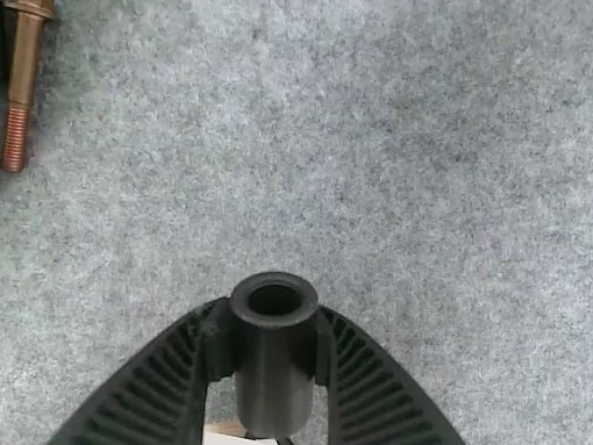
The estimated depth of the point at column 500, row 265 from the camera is 9.9 in.
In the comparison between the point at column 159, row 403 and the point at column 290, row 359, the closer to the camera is the point at column 159, row 403.
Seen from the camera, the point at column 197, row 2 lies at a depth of 9.1 in.
